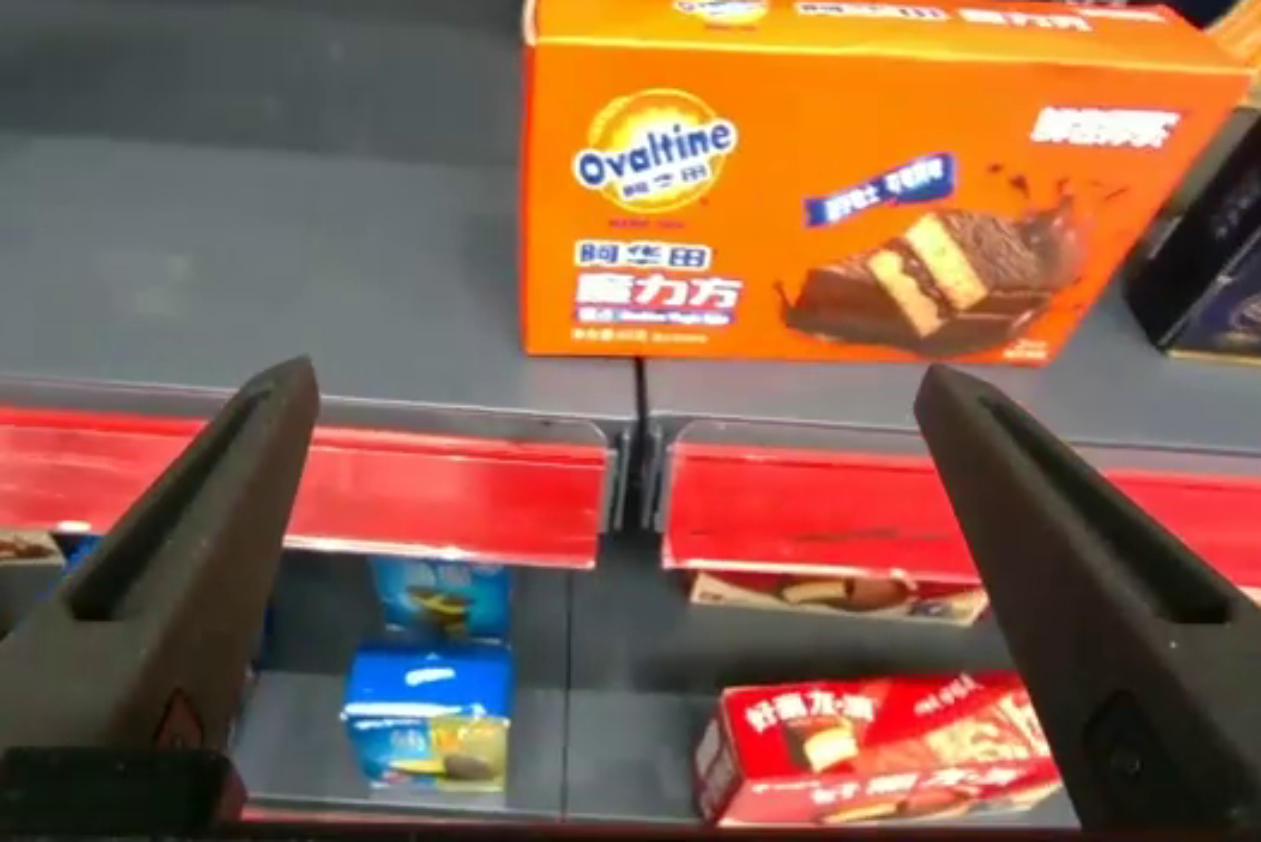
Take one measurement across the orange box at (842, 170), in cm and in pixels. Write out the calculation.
Physical size ~ 17.6 cm
Opposite edges: (520, 164), (1182, 177)
Size in the image = sqrt((1182 - 520)**2 + (177 - 164)**2) = 662 px
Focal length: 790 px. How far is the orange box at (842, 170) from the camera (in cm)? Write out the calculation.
Depth = focal length * physical size / size in the image = 790 * 17.6 / 662 = 21.0 cm
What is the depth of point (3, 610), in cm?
59.2
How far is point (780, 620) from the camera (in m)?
0.635
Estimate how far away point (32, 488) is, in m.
0.236
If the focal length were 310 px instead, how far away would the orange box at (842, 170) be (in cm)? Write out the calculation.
Depth = focal length * physical size / size in the image = 310 * 17.6 / 662 = 8.2 cm
